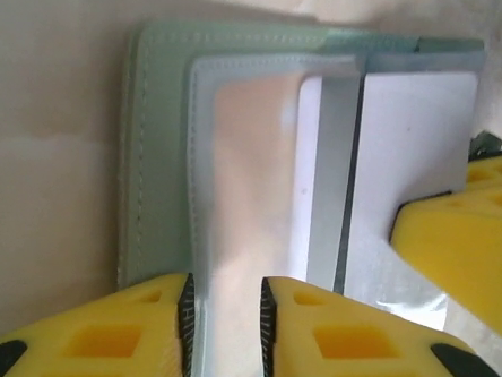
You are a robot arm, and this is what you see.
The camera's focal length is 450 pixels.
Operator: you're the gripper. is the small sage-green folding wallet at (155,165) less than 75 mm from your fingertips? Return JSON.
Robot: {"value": true}
